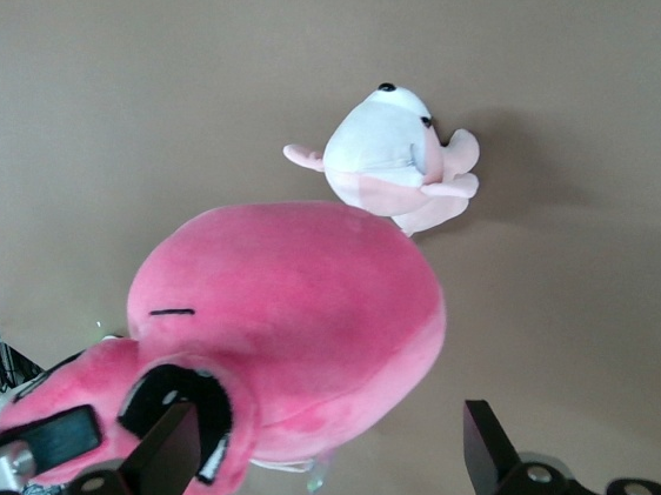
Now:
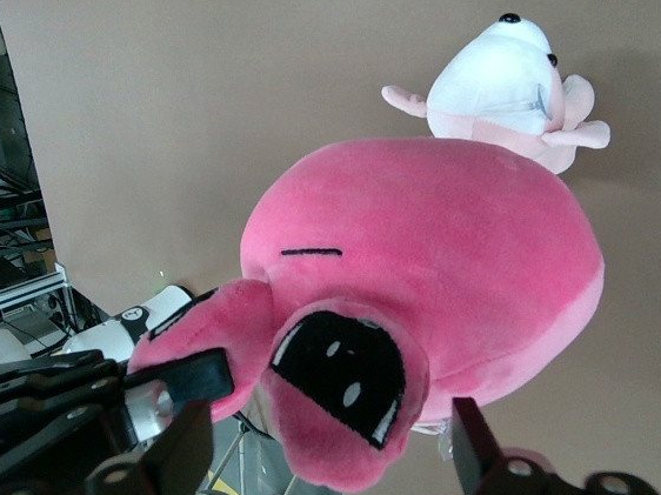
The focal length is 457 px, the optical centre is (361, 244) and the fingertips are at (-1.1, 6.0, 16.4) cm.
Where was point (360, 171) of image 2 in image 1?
[220, 237]
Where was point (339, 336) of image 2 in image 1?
[176, 386]
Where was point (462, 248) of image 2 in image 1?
[296, 304]
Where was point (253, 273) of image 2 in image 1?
[133, 330]
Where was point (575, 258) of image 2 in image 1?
[406, 306]
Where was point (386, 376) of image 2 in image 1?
[214, 418]
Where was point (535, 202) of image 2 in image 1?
[369, 259]
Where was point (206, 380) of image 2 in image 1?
[71, 436]
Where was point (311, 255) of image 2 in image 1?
[170, 315]
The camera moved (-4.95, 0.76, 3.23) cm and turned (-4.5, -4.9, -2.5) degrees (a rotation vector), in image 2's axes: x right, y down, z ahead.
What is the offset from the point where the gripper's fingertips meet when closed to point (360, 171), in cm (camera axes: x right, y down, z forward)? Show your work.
In image 1: (220, 237)
Lens distortion: small
Without the rotation = (220, 237) rotated by (4.5, 4.9, 2.5) degrees = (262, 196)
Disparity in x = 262 - 360 = -98 px
Pixels from centre = 262 - 361 = -99 px
Depth = (focal length * move right - pixels from centre * move ahead) / disparity = (457 * (-4.95) - (-99) * 3.23) / (-98) = (-2262.15 - (-319.77)) / (-98) = -1942.38 / (-98) = 19.8 cm
Right of the camera = (x - centre x) * depth / focal length = (360 - 361) * 19.8 / 457 = 0.0 cm
Down from the camera = (y - centre y) * depth / focal length = (171 - 244) * 19.8 / 457 = -3.2 cm
Offset = (right, down, depth) - fingertips = (0.0, -3.2, 19.8) - (-1.1, 6.0, 16.4) = (1.1, -9.2, 3.4) cm
Is that point where the fingertips would close? no
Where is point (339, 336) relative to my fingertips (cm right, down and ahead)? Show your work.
In image 1: (176, 386)
Lens distortion: small
Without the rotation = (176, 386) rotated by (4.5, 4.9, 2.5) degrees = (218, 337)
Disparity in x = 218 - 339 = -121 px
Pixels from centre = 218 - 361 = -143 px
Depth = (focal length * move right - pixels from centre * move ahead) / disparity = (457 * (-4.95) - (-143) * 3.23) / (-121) = (-2262.15 - (-461.89)) / (-121) = -1800.26 / (-121) = 14.9 cm
Right of the camera = (x - centre x) * depth / focal length = (339 - 361) * 14.9 / 457 = -0.7 cm
Down from the camera = (y - centre y) * depth / focal length = (336 - 244) * 14.9 / 457 = 3.0 cm
Offset = (right, down, depth) - fingertips = (-0.7, 3.0, 14.9) - (-1.1, 6.0, 16.4) = (0.4, -3.0, -1.5) cm
Is that point where the fingertips would close? no
